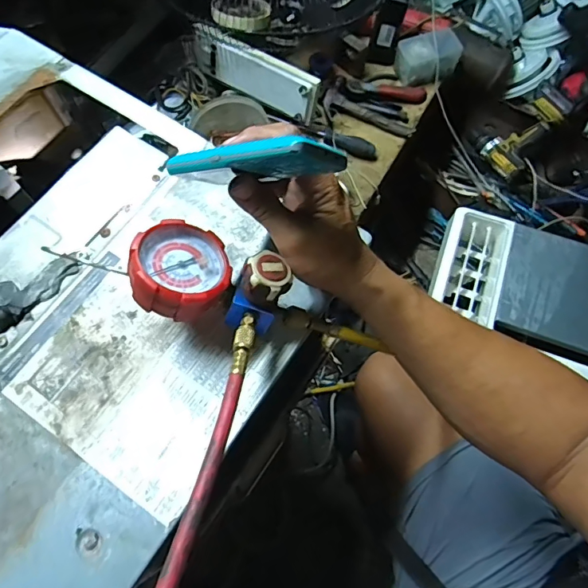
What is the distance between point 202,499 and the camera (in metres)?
0.27

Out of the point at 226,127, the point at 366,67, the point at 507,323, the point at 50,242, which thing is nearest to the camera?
the point at 50,242

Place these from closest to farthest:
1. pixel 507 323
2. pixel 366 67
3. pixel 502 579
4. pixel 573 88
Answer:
pixel 502 579 < pixel 507 323 < pixel 366 67 < pixel 573 88

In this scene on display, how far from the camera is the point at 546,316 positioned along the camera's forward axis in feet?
2.63

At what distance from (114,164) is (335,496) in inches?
35.02

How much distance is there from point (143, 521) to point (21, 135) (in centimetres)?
42.6

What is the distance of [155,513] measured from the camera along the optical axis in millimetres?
339

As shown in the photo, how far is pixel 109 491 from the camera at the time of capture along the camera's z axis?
13.58 inches

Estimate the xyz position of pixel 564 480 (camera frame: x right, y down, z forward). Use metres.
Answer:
(0.209, 0.144, 0.357)

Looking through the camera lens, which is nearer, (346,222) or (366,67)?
(346,222)

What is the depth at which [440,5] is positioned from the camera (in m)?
1.22

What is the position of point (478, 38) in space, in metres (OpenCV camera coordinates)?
(0.465, -0.644, 1.162)

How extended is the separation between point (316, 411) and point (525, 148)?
0.86m

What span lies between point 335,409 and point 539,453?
2.468ft

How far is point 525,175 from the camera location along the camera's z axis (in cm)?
118.2

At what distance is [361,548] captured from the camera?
1.01 meters

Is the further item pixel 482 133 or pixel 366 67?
pixel 482 133

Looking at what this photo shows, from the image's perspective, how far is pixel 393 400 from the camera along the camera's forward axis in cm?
60.8

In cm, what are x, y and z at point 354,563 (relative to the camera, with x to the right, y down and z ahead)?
(12.8, 57.6, 98.5)

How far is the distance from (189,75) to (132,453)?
0.85 metres

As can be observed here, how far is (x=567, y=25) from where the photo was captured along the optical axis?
1.12 metres

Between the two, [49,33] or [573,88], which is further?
[573,88]

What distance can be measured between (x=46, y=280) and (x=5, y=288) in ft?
0.12
